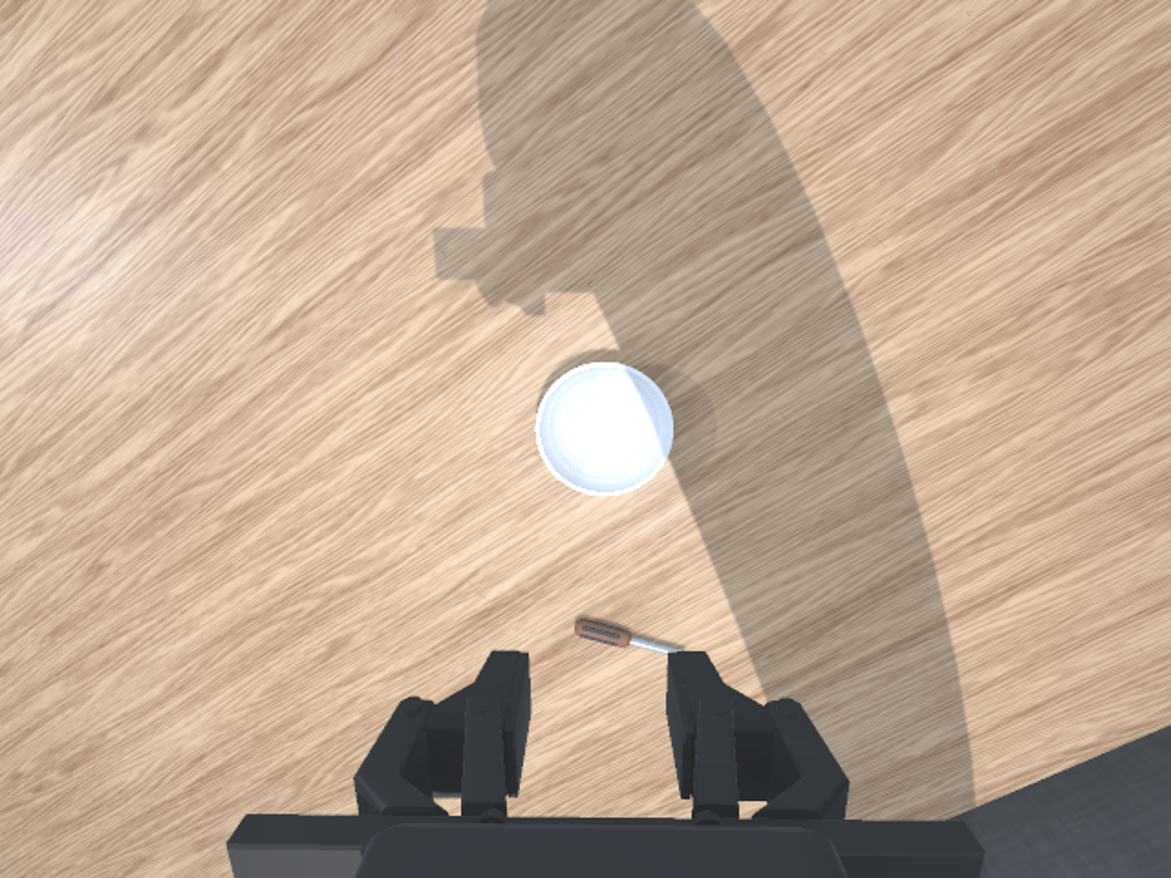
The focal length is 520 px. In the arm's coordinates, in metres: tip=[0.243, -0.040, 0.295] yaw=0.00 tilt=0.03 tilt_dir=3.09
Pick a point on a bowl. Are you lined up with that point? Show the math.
Bowl: at (604, 428)
Where the gripper would land: (607, 433)
Error right in the image ≈ -0.002 m
Error up in the image ≈ 0.004 m
Image right, in the arm's axes = (cos(yaw), sin(yaw)) = (cos(0.00), sin(0.00)) = (1.000, 0.000)
Image up, in the arm's axes = (-sin(yaw), cos(yaw)) = (0.000, 1.000)
Move = error right × image right + error up × image up = -0.002 × (1.000, 0.000) + 0.004 × (0.000, 1.000) = (-0.002, 0.004) m
Goal = tip + move = (0.243, -0.040) + (-0.002, 0.004) = (0.241, -0.036) m
Distance to move = √((-0.002)² + 0.004²) = 0.004 m
Lined up (within 0.02 m)? 0.004 < 0.02, so yes
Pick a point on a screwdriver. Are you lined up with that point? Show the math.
Screwdriver: at (617, 637)
Where the gripper would land: (607, 433)
Error right in the image ≈ 0.008 m
Error up in the image ≈ -0.169 m
Image right, in the arm's axes = (cos(yaw), sin(yaw)) = (cos(0.00), sin(0.00)) = (1.000, 0.000)
Image up, in the arm's axes = (-sin(yaw), cos(yaw)) = (0.000, 1.000)
Move = error right × image right + error up × image up = 0.008 × (1.000, 0.000) + (-0.169) × (0.000, 1.000) = (0.008, -0.169) m
Goal = tip + move = (0.243, -0.040) + (0.008, -0.169) = (0.251, -0.209) m
Distance to move = √(0.008² + (-0.169)²) = 0.169 m
Lined up (within 0.02 m)? 0.169 ≥ 0.02, so no
